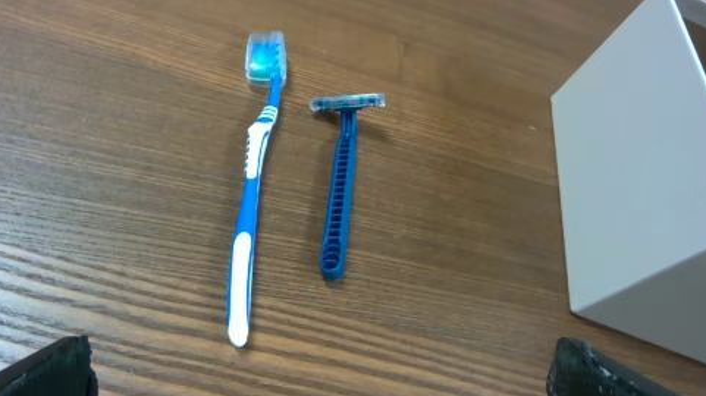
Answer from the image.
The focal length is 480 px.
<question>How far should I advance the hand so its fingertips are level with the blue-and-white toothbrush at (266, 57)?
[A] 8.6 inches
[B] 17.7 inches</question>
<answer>A</answer>
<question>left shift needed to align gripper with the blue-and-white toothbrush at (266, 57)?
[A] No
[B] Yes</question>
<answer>B</answer>
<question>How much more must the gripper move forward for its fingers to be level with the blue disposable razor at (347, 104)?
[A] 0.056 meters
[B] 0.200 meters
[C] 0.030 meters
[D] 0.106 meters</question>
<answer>B</answer>
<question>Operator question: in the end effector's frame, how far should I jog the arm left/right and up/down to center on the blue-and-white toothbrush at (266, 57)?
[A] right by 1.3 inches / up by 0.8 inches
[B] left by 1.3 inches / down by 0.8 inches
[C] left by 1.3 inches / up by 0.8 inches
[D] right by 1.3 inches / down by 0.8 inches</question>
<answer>C</answer>
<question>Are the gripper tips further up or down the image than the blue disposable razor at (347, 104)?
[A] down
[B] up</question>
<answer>A</answer>
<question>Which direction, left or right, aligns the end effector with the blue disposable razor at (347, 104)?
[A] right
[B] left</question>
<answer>A</answer>
